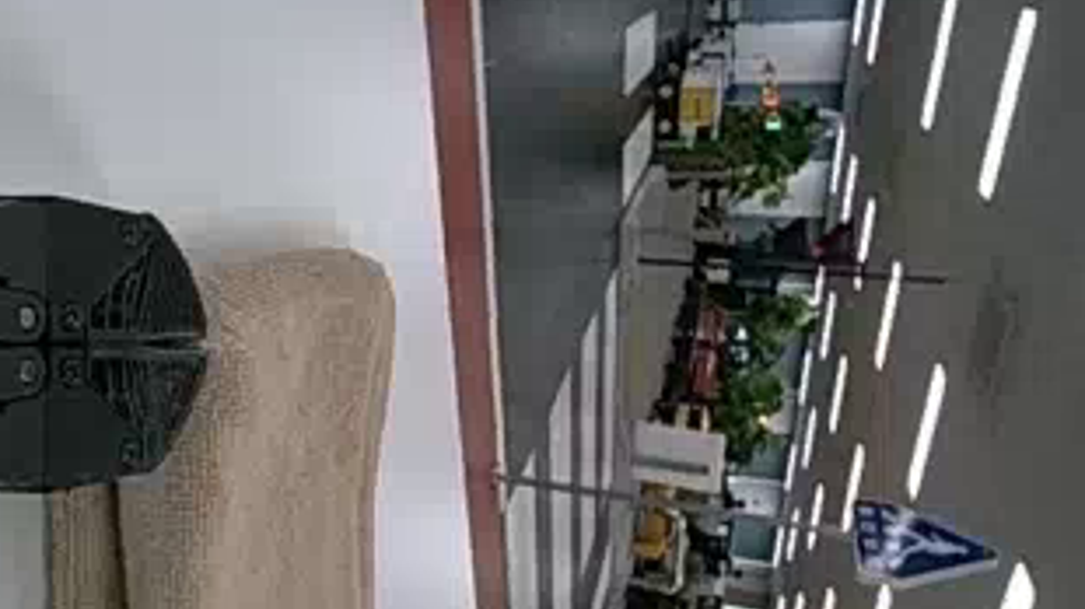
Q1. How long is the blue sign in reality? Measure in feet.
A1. 1.5

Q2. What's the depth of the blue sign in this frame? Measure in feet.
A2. 9.6

